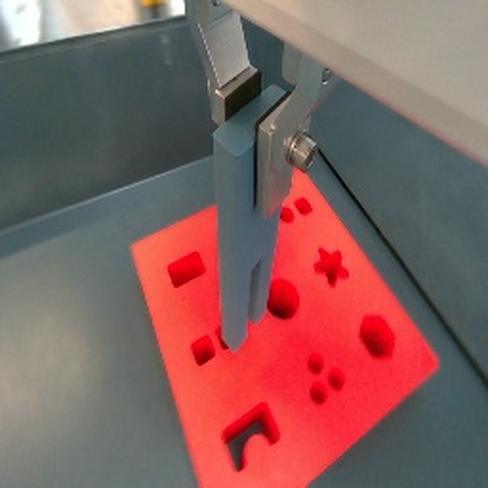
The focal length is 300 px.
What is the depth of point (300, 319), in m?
0.290
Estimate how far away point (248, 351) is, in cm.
27.2
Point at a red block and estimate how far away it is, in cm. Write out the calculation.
Location: (328, 359)
Edge pixels: (170, 380), (391, 293)
Size in pixels = √((391 − 170)² + (380 − 293)²) = 238 px
Physical size ≈ 23.1 cm
Depth = focal length × physical size ÷ size in pixels = 300 × 23.1 ÷ 238 = 29.1 cm
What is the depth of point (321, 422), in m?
0.247
